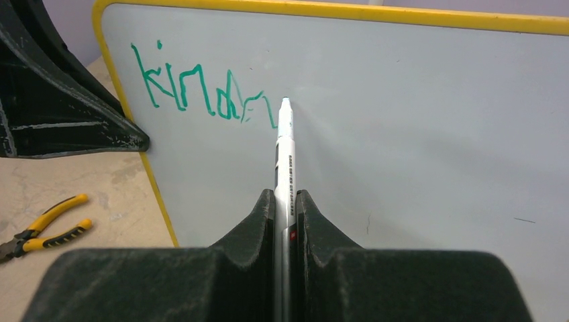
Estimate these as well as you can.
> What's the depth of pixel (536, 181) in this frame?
The camera is 16.4 cm from pixel (536, 181).
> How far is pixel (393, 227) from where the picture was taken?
21.5 cm.
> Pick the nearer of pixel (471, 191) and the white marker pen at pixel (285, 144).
The nearer one is the white marker pen at pixel (285, 144).
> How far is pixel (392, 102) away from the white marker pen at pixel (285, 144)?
Somewhere around 6.6 cm.
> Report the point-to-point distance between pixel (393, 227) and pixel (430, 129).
I get 8.4 cm.
